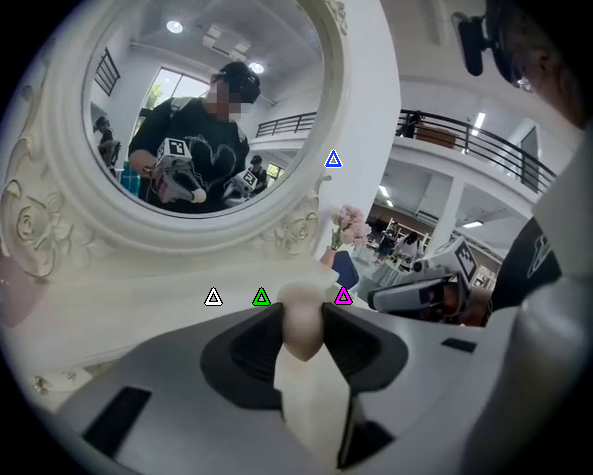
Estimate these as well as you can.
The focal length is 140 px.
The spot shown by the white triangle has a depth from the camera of 195 mm.
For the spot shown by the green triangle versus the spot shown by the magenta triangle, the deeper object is the spot shown by the magenta triangle.
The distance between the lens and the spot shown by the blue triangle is 335 mm.
